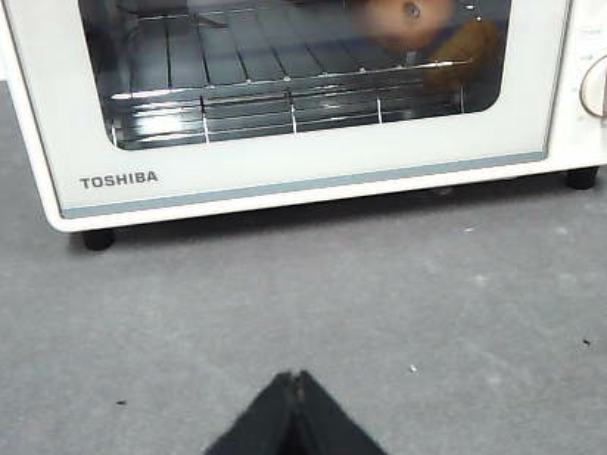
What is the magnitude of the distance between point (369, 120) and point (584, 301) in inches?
5.88

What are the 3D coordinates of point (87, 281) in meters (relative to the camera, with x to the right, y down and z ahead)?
(-0.123, 0.031, 0.380)

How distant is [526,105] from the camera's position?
392 mm

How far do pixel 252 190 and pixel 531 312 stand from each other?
166 mm

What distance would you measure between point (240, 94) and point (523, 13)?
156 millimetres

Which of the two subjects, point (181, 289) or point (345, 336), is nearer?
point (345, 336)

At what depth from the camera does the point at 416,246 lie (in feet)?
1.303

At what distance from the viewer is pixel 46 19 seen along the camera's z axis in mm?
322

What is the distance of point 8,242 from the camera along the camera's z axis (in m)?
0.422

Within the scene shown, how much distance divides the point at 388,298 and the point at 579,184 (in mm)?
176

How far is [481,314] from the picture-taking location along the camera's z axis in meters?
0.339

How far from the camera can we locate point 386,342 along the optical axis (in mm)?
324

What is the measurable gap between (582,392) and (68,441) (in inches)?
8.70

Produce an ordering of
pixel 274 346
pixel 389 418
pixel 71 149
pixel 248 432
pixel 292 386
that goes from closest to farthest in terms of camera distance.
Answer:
pixel 248 432 → pixel 292 386 → pixel 389 418 → pixel 274 346 → pixel 71 149

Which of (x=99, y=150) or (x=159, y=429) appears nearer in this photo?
(x=159, y=429)

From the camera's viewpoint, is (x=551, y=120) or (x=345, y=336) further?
(x=551, y=120)

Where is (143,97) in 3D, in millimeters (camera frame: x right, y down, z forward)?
(-83, -67, 350)

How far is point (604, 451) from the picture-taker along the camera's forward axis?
263 millimetres

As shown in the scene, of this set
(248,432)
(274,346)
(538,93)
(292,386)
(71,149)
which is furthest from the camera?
(538,93)

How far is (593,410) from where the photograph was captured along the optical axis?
0.282 metres

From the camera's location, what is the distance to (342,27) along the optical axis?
1.152 ft

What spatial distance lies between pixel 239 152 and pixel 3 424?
182 mm

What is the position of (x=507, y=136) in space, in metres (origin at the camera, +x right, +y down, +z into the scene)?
(0.120, -0.054, 0.401)
